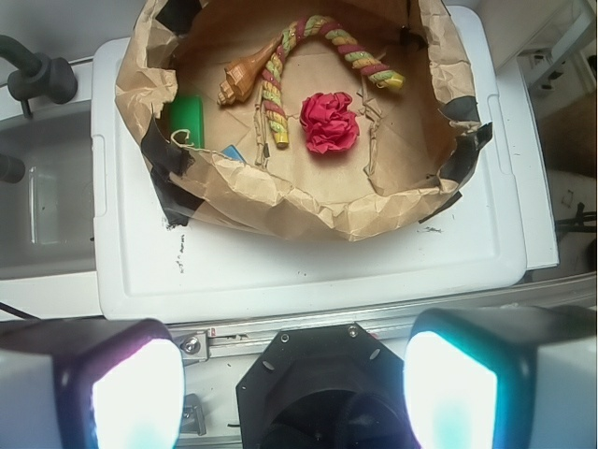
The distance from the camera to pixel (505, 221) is 28.9 cm.
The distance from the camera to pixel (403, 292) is 28.8 cm.
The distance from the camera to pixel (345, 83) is 30.3 cm.
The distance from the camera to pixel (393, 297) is 28.8 cm.
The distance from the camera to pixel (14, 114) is 34.5 cm.
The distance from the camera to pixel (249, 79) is 28.6 cm.
